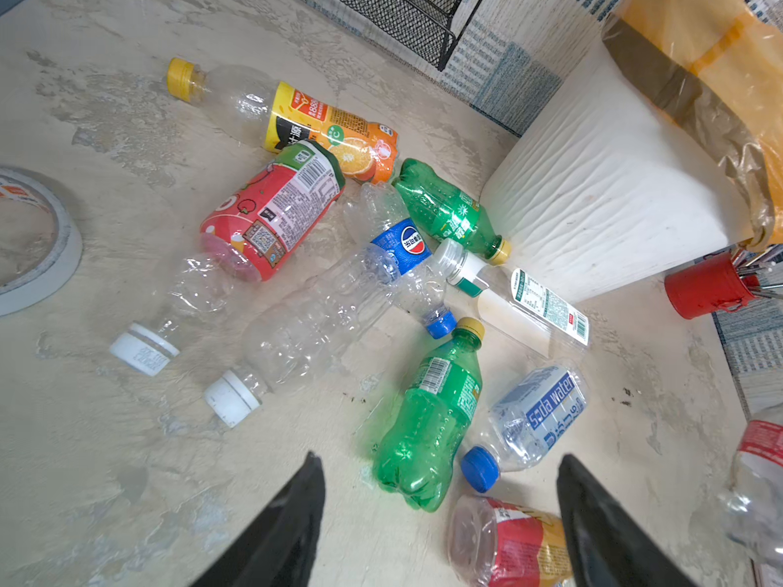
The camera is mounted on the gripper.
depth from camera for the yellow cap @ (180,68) Roughly 11.2 inches.
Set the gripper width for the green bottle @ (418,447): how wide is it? I'd say 2.3 inches.
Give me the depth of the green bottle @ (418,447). The camera is 10.0 inches from the green bottle @ (418,447).
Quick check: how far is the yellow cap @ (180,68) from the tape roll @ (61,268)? I'd say 7.0 inches.
